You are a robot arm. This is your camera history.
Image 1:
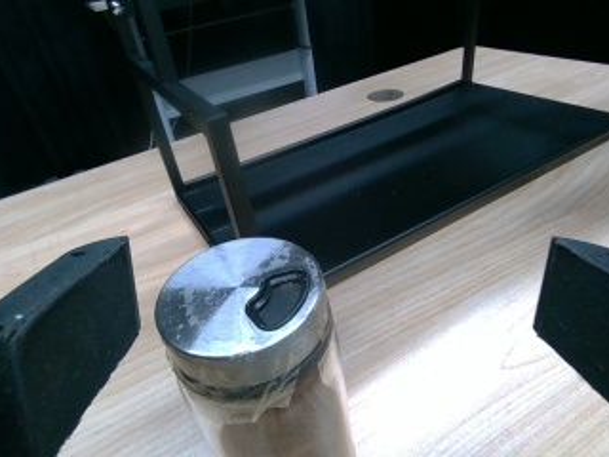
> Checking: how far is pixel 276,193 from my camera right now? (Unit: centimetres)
35.2 centimeters
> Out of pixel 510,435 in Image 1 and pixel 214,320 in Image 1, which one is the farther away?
pixel 510,435 in Image 1
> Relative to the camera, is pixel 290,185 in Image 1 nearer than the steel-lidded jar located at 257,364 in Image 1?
no
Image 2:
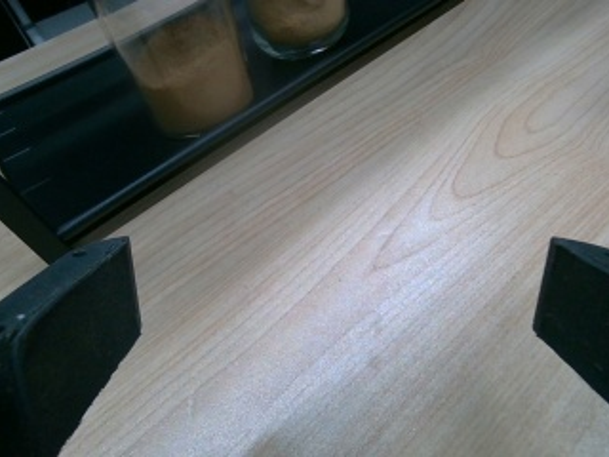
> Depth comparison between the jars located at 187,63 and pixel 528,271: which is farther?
the jars located at 187,63
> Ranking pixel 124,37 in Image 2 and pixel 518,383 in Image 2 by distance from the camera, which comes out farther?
pixel 124,37 in Image 2
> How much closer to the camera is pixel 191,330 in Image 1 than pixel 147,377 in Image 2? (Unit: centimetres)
4.9 centimeters
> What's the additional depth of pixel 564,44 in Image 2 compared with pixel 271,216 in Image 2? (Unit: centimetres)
5.9 centimeters
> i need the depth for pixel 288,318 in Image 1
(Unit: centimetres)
10.9 centimeters
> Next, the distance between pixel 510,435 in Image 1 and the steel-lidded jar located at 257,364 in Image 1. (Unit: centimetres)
14.3 centimeters
